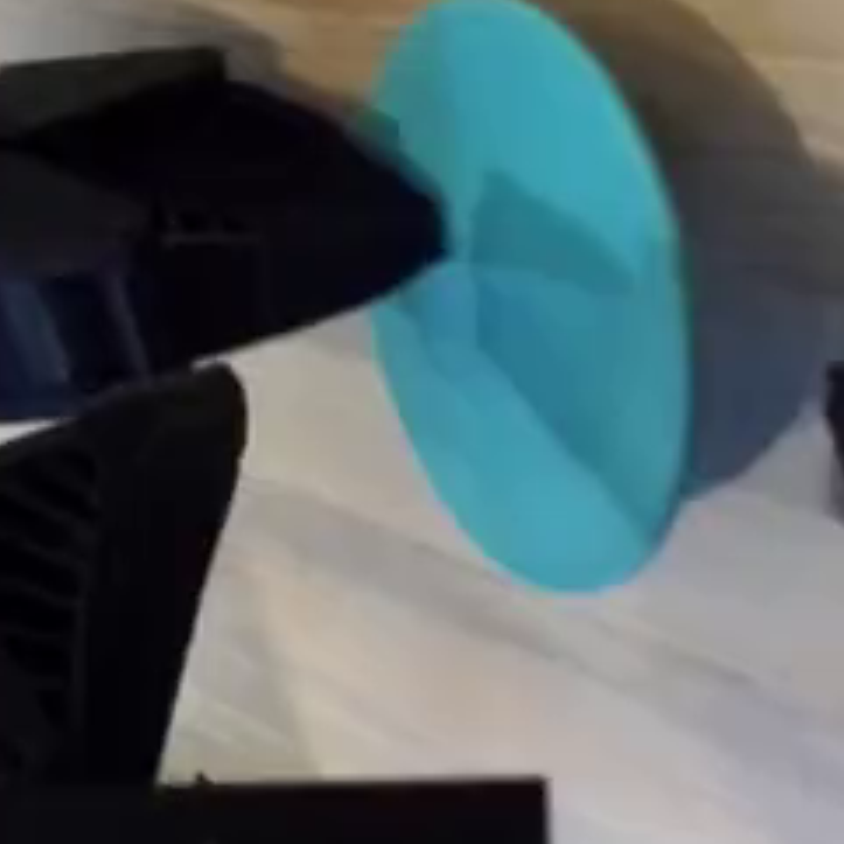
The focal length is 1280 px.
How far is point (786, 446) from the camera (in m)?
0.252
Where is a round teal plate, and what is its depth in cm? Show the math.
Pixel: (530, 334)
Edges: (528, 4), (537, 581)
Span in the image = √((537 - 528)² + (581 - 4)²) = 577 px
Physical span ≈ 11.0 cm
Depth = focal length · physical span / span in the image = 1280 · 11.0 / 577 = 24.4 cm
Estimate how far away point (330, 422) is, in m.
0.326
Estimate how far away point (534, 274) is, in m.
0.238
